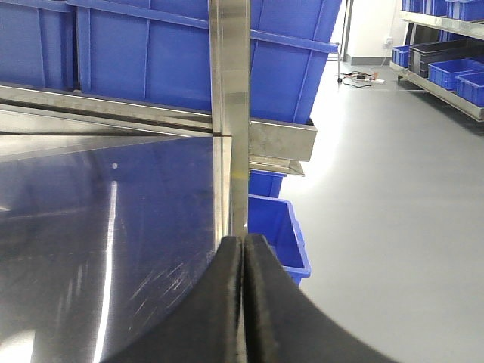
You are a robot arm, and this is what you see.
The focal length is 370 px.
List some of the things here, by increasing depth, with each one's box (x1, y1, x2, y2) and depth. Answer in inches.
metal shelf rack: [0, 0, 317, 237]; 26.2 in
blue plastic crate: [0, 0, 75, 90]; 26.6 in
blue plastic crate: [68, 0, 341, 123]; 26.8 in
blue plastic crate: [248, 195, 311, 284]; 52.1 in
blue plastic crate: [249, 170, 286, 198]; 56.3 in
blue plastic crate: [429, 59, 484, 91]; 127.7 in

